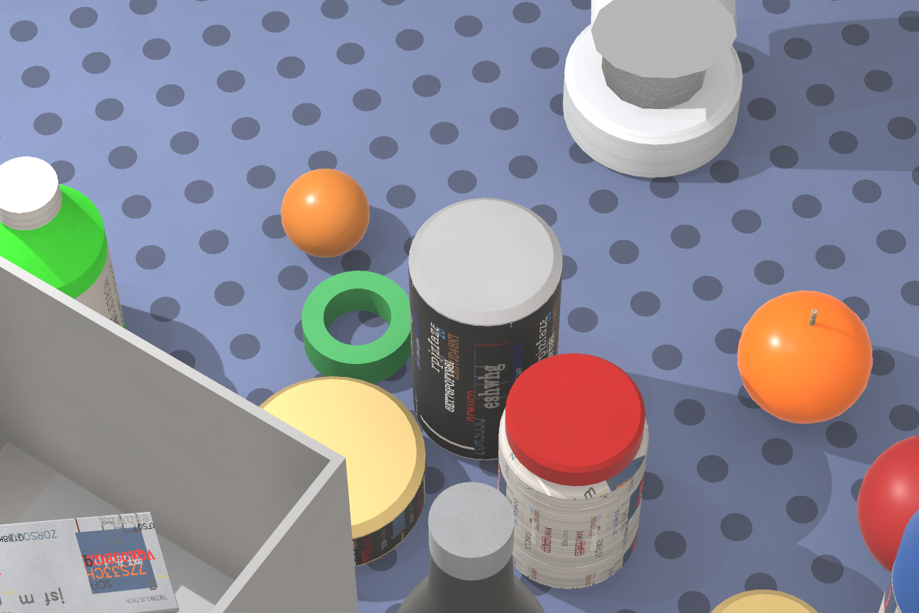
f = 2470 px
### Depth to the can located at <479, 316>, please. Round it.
41 inches

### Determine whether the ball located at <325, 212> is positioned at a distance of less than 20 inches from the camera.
No

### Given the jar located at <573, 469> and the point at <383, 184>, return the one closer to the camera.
The jar located at <573, 469>

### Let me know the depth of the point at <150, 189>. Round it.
48 inches

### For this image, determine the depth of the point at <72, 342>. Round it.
40 inches

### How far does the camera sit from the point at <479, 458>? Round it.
45 inches

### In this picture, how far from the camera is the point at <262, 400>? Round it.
45 inches

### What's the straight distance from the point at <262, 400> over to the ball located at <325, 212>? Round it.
4 inches

